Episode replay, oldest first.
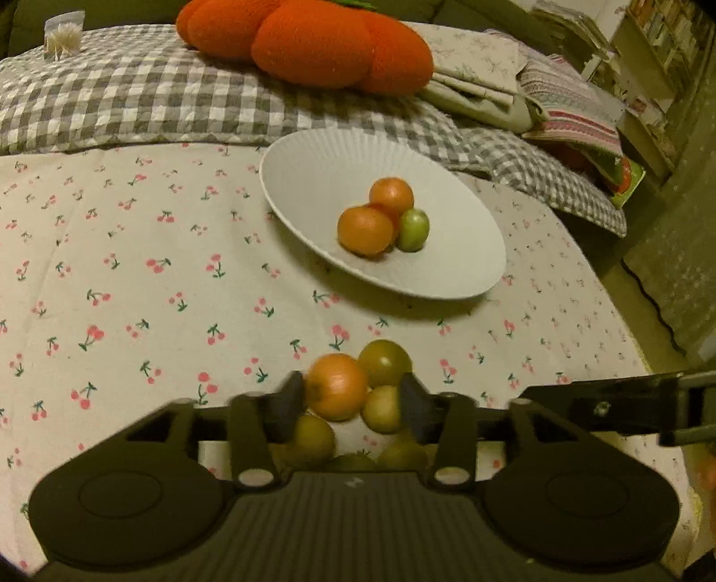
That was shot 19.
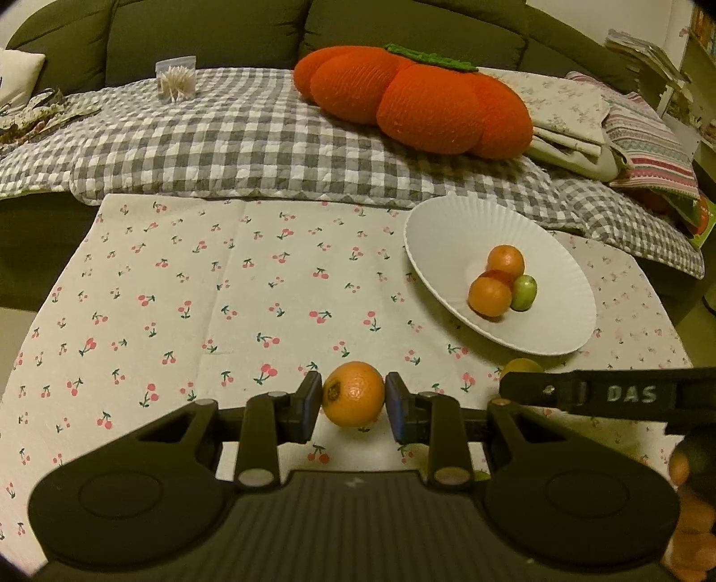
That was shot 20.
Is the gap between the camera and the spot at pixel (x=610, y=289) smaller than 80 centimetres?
yes

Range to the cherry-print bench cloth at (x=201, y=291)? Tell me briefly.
26.7 centimetres.

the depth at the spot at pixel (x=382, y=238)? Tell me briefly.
Estimated at 34.7 centimetres.

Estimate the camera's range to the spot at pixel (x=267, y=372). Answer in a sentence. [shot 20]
Its depth is about 23.0 centimetres.

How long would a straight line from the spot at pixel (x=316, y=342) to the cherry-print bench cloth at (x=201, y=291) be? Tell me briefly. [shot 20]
Estimated: 11.1 centimetres.

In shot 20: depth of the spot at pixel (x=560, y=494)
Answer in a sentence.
It's 4.8 centimetres away.

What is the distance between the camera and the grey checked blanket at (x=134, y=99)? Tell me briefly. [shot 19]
Around 23.6 centimetres.

